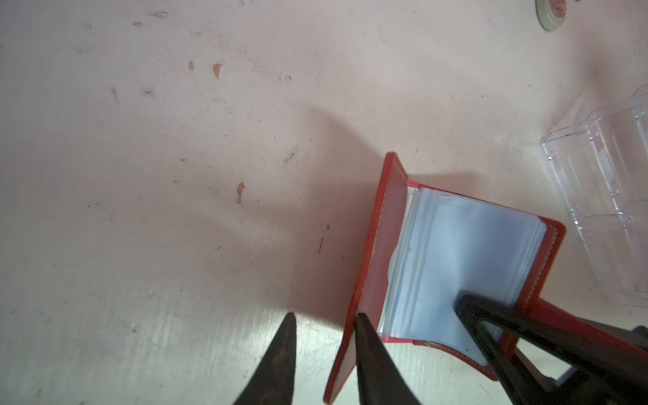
depth from camera for the spot at pixel (72, 149)
[centimetres] Leave out the unit. 10.2
How far does the spot at pixel (431, 194) lie from the point of view of this shot (centimetres)? Leave out the unit. 14.6
Find which of the spot at pixel (465, 315) and the spot at pixel (197, 265) lies farther from the camera. spot at pixel (465, 315)
How far away does the spot at pixel (142, 250) sit from the point where this was shot (centimetres)? Leave out the unit. 11.0
